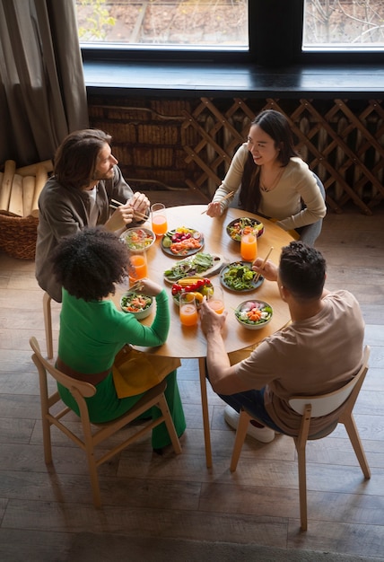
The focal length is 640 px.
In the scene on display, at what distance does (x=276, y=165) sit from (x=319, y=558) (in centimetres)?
170

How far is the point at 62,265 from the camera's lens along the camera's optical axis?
7.28ft

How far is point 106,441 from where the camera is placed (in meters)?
2.96

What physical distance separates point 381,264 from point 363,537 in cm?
173

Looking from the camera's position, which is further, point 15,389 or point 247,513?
point 15,389

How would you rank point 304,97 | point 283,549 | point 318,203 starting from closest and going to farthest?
point 283,549
point 318,203
point 304,97

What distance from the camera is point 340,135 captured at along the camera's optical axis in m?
4.00

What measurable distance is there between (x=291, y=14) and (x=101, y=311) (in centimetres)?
254

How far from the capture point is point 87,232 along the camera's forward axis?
91.4 inches

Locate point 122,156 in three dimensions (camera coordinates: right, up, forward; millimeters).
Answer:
(-476, 851, 4387)

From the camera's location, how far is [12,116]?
403cm

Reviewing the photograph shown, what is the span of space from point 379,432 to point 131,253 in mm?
1375

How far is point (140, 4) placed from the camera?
4.07m

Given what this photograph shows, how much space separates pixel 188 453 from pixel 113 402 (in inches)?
22.3

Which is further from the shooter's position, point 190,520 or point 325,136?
point 325,136

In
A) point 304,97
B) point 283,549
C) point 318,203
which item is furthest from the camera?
point 304,97

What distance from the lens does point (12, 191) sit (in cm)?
390

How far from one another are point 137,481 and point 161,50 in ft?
9.15

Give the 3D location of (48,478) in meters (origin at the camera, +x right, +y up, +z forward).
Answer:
(-0.63, -0.87, 2.81)

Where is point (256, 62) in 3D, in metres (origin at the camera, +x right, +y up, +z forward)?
(0.42, 1.42, 4.16)

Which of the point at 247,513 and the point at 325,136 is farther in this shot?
the point at 325,136

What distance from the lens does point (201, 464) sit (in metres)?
2.83

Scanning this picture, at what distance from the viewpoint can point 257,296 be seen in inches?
103
